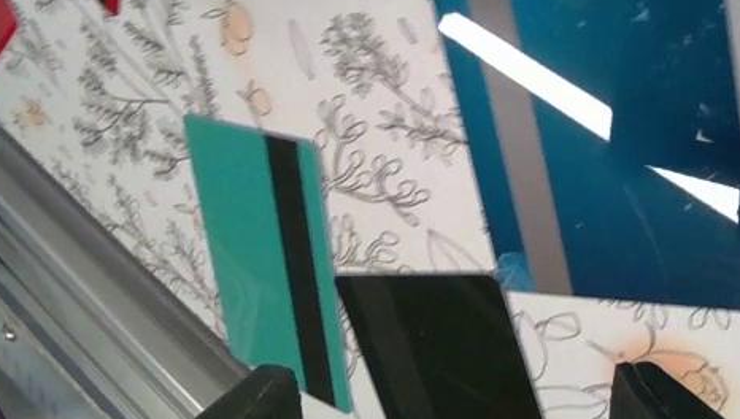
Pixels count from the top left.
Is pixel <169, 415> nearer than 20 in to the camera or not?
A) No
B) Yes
B
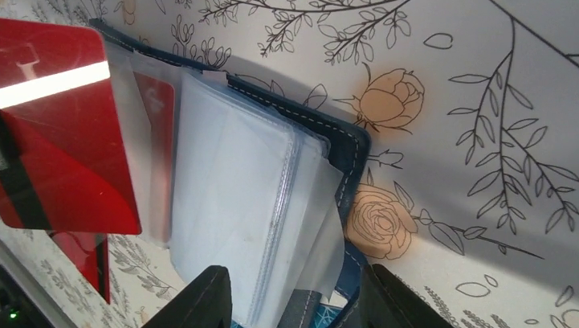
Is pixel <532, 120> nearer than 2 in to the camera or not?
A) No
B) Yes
A
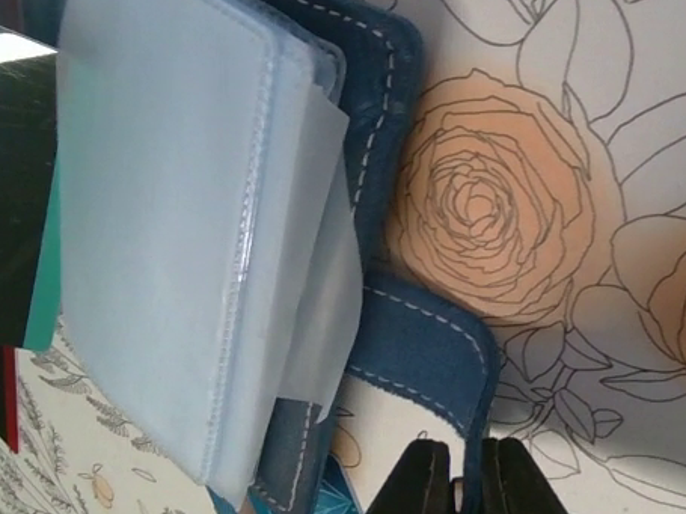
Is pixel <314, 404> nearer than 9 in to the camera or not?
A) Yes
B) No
A
